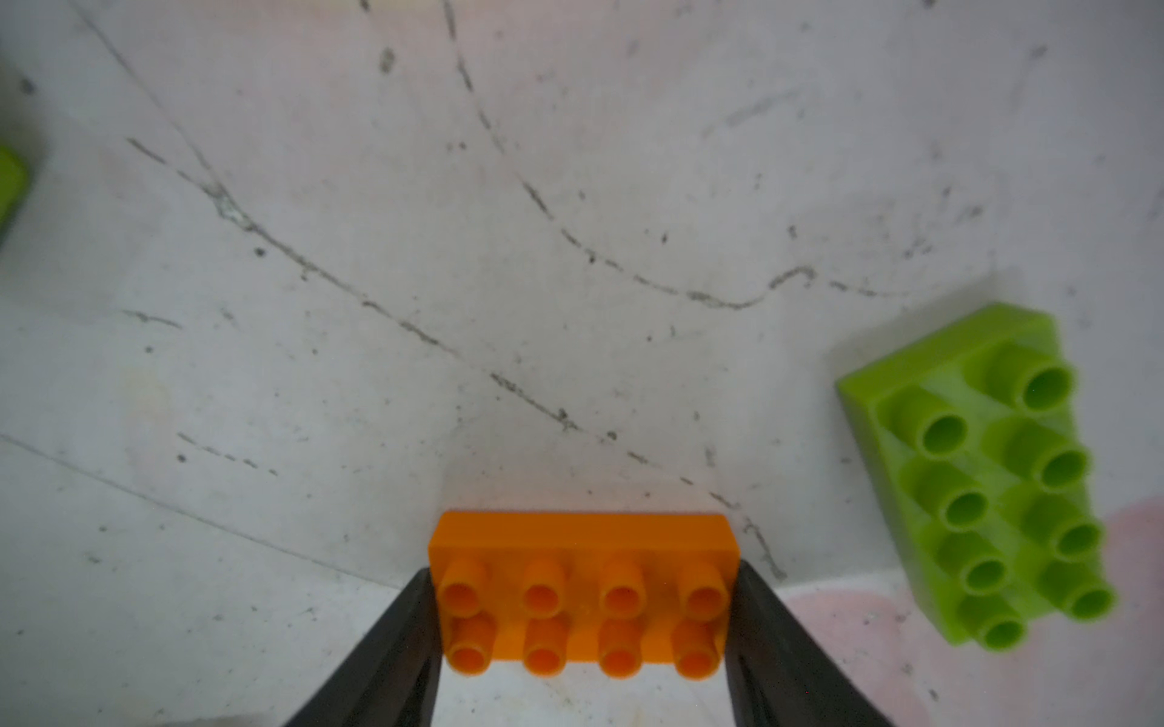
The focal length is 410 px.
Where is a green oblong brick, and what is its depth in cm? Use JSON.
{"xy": [983, 477], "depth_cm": 7.7}
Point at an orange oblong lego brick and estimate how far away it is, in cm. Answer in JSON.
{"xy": [582, 604], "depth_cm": 8.5}
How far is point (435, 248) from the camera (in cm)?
7.5
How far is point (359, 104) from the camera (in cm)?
6.8
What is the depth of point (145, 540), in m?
0.097
